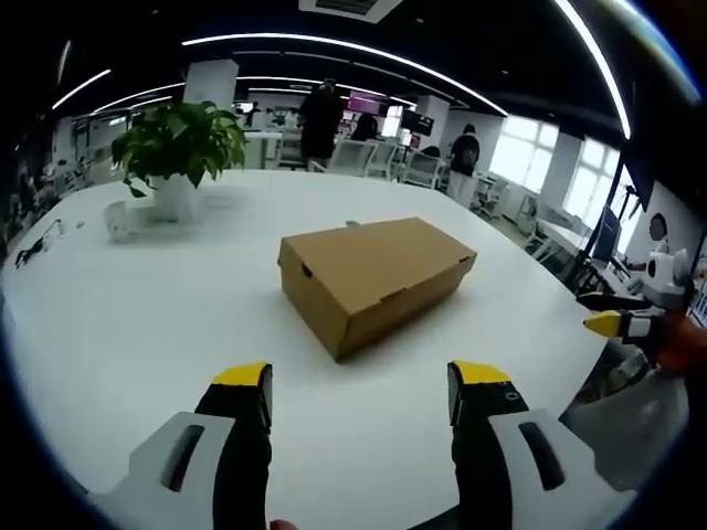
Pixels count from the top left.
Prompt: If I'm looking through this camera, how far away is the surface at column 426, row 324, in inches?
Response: The surface at column 426, row 324 sits about 13.6in away.

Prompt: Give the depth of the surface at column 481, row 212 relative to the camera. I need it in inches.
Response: That's 168.5in.

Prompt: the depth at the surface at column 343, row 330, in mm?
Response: Roughly 225mm from the viewpoint.

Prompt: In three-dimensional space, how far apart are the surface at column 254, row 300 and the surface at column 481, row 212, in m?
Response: About 4.866m, straight-line.

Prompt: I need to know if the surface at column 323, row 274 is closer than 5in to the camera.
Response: Nope.

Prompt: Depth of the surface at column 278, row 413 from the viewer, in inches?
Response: 7.5in.

